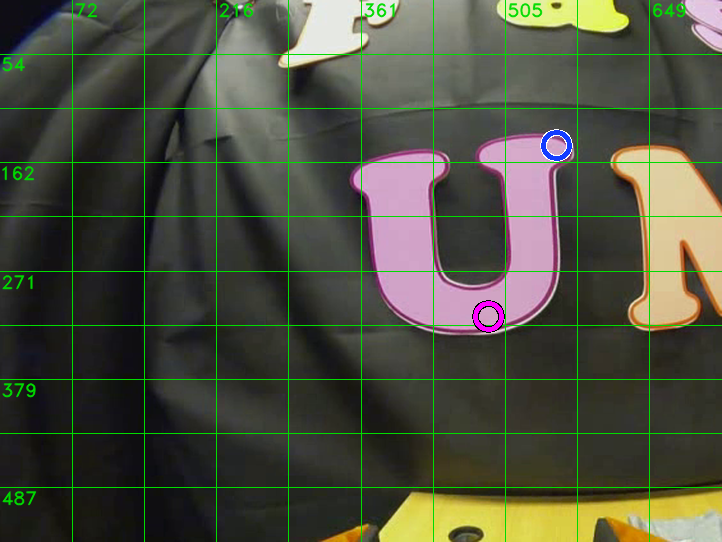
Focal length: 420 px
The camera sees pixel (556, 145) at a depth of 443mm.
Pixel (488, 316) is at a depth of 491mm.
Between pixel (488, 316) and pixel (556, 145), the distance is 263mm.
